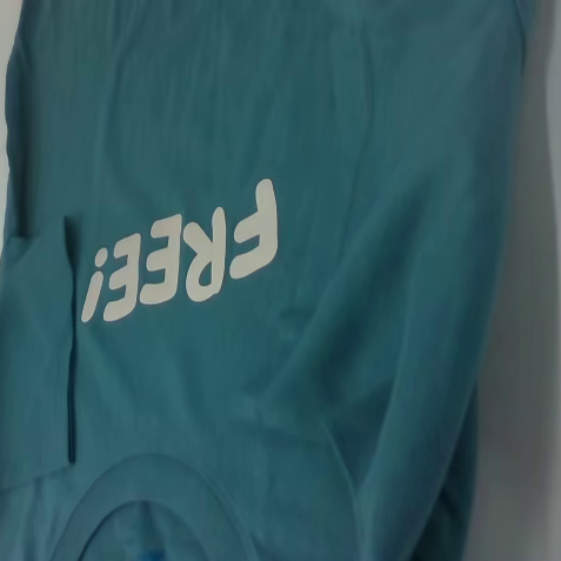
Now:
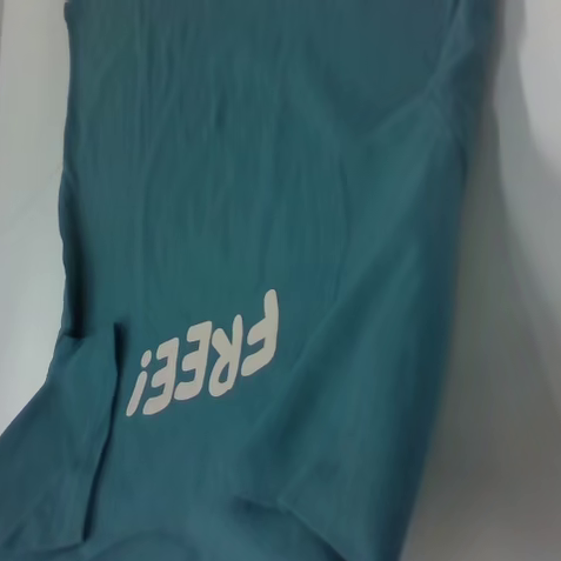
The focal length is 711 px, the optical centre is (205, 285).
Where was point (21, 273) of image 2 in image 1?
out of view
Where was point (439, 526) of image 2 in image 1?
out of view
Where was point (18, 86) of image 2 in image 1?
out of view
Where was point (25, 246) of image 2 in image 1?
out of view
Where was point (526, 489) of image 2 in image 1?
out of view
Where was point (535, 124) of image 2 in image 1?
out of view
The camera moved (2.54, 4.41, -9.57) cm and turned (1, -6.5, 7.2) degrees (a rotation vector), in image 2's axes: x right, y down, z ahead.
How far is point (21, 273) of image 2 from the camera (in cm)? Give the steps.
In image 1: out of view, so can't triangulate
Depth ≈ 86.0 cm
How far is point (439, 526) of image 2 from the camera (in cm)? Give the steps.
In image 1: out of view, so can't triangulate
Depth ≈ 29.9 cm
